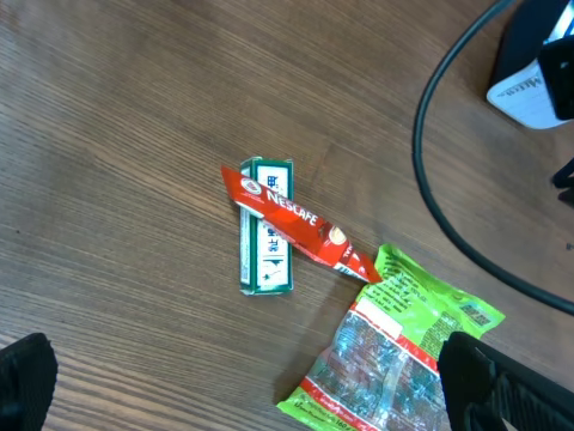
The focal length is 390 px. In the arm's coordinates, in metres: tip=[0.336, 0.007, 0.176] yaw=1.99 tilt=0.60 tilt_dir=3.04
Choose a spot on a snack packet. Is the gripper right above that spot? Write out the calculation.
Snack packet: at (370, 388)
Spot straight below the gripper: (161, 277)
Gap right in the picture ≈ 0.162 m
Gap up in the picture ≈ -0.090 m
Picture right, in the arm's axes = (cos(yaw), sin(yaw)) = (cos(1.99), sin(1.99)) = (-0.407, 0.913)
Picture up, in the arm's axes = (-sin(yaw), cos(yaw)) = (-0.913, -0.407)
Move = gap right * picture right + gap up * picture up = 0.162 * (-0.407, 0.913) + (-0.090) * (-0.913, -0.407) = (0.016, 0.185) m
Target = tip + move = (0.336, 0.007) + (0.016, 0.185) = (0.352, 0.192) m
Distance to move = sqrt(0.016^2 + 0.185^2) = 0.186 m
Lined up (within 0.02 m)? 0.186 >= 0.02, so no
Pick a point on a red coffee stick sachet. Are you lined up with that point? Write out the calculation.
Red coffee stick sachet: at (311, 234)
Spot straight below the gripper: (161, 277)
Gap right in the picture ≈ 0.103 m
Gap up in the picture ≈ 0.032 m
Picture right, in the arm's axes = (cos(yaw), sin(yaw)) = (cos(1.99), sin(1.99)) = (-0.407, 0.913)
Picture up, in the arm's axes = (-sin(yaw), cos(yaw)) = (-0.913, -0.407)
Move = gap right * picture right + gap up * picture up = 0.103 * (-0.407, 0.913) + 0.032 * (-0.913, -0.407) = (-0.071, 0.081) m
Target = tip + move = (0.336, 0.007) + (-0.071, 0.081) = (0.265, 0.088) m
Distance to move = sqrt((-0.071)^2 + 0.081^2) = 0.108 m
Lined up (within 0.02 m)? 0.108 >= 0.02, so no
